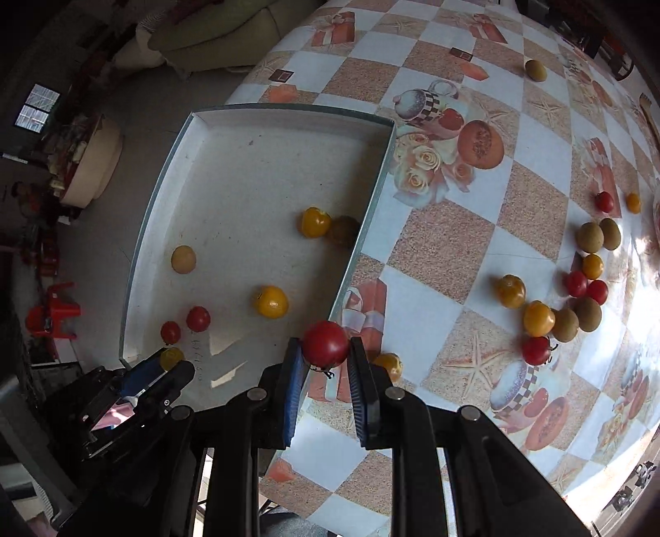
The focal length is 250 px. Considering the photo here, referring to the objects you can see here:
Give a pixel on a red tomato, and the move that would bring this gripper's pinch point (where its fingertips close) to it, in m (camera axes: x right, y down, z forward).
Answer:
(326, 344), offset (0.000, -0.010, -0.022)

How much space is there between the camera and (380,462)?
167mm

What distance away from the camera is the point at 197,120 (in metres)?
0.207

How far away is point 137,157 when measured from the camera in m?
1.193

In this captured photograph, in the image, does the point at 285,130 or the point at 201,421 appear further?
the point at 285,130

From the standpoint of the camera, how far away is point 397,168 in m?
0.178

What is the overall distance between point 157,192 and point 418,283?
0.831ft

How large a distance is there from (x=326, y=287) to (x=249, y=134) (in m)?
0.168

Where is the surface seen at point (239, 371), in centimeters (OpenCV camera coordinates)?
(-7.2, 7.7, 20.1)

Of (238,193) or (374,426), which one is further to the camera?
(238,193)

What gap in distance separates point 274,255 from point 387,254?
0.282 feet

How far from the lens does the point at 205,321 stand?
0.196 meters

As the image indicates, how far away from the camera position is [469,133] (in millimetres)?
160

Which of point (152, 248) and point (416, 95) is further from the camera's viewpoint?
point (152, 248)

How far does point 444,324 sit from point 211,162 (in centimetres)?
25.9

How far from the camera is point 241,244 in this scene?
8.06 inches

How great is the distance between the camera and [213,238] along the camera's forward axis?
214 millimetres

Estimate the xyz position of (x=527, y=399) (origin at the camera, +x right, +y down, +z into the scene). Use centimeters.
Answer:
(16.1, 9.3, 13.6)
